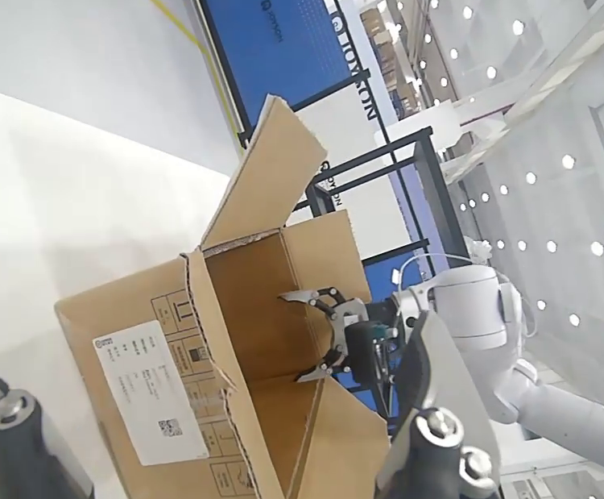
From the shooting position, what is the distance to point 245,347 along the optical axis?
1.847ft

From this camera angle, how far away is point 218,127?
3092 mm

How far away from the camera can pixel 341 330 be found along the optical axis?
512 millimetres

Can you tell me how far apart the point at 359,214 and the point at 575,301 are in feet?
13.51

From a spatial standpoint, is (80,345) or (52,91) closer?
(80,345)

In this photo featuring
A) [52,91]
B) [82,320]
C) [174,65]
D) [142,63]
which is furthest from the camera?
[174,65]

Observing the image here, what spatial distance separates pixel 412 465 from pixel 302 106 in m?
3.41

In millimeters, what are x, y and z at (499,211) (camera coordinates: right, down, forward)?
(2990, -555, 6525)

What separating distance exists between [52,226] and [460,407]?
385 millimetres

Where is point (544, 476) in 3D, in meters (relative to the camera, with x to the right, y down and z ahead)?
(3.169, 2.925, 5.085)

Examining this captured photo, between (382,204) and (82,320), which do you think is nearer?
(82,320)

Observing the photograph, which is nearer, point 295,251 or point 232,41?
point 295,251

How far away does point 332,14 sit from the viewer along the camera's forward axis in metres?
3.25

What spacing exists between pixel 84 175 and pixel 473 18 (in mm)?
6321

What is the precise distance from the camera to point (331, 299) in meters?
0.53

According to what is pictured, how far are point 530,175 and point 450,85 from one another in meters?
1.65

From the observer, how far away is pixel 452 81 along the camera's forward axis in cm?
598.8

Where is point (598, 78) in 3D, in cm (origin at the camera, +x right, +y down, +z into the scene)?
(316.0, -181.6, 471.9)

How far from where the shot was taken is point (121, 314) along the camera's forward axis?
278 millimetres

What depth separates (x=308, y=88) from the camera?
10.818 feet

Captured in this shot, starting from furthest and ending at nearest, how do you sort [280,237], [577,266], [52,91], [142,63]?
[577,266], [142,63], [52,91], [280,237]

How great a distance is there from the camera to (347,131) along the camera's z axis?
3246mm

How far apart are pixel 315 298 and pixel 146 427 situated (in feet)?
0.95
